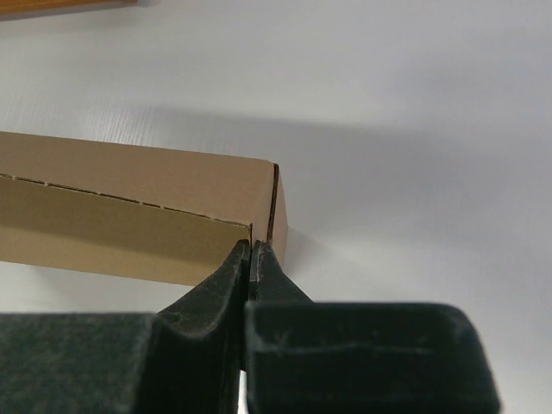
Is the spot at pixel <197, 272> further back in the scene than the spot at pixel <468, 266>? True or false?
false
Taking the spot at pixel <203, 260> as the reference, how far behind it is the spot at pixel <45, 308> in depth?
16.9 centimetres
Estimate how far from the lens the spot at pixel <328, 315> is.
3.4 centimetres
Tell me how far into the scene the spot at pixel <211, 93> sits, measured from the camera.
38.0 centimetres
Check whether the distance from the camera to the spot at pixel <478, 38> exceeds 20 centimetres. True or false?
true
